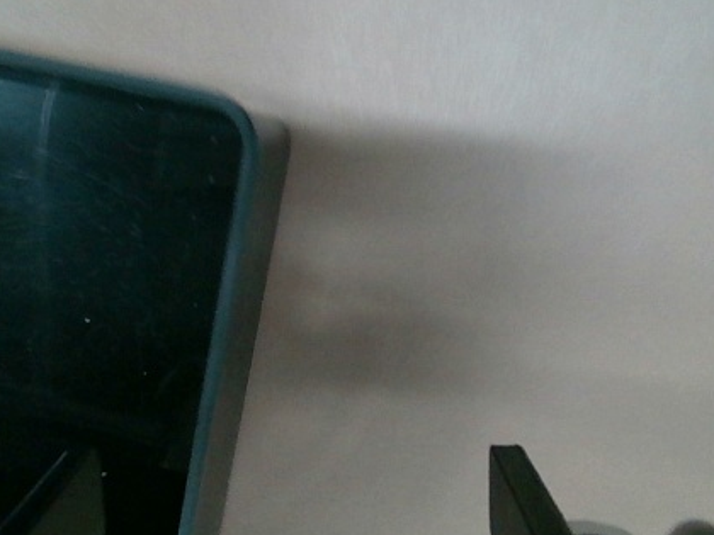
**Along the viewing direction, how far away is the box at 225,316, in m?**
That's 0.230 meters.

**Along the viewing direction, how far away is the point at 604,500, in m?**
That's 0.290 meters.

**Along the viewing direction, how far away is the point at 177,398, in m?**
That's 0.292 meters.

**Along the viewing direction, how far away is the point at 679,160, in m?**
That's 0.252 meters.

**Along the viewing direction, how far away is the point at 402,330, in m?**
That's 0.279 meters.

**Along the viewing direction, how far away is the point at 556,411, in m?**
That's 0.282 meters.

